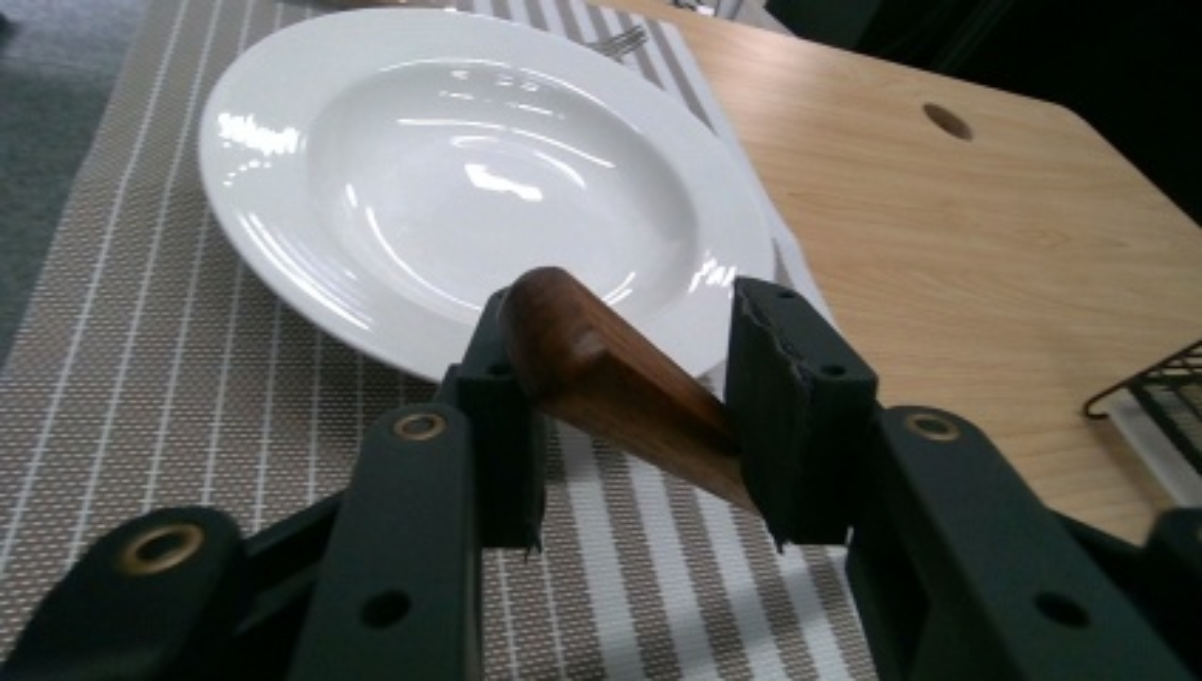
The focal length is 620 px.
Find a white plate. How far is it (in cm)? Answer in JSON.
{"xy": [440, 154], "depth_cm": 26.3}
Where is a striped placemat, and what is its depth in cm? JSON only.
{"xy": [185, 398], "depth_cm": 17.5}
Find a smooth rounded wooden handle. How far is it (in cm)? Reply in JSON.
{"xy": [673, 432], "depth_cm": 9.0}
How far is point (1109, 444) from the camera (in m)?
0.310
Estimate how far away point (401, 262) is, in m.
0.222
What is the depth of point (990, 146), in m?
0.515
